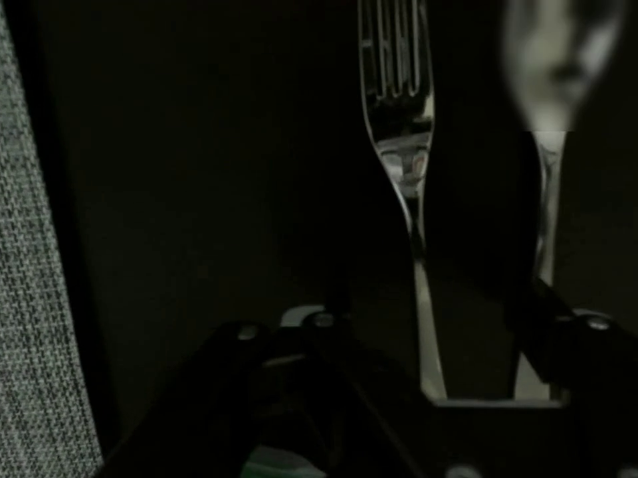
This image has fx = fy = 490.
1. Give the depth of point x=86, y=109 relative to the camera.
16.0 cm.
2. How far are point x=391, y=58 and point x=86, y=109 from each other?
9.9 cm.
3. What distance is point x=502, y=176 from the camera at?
16.1 cm.
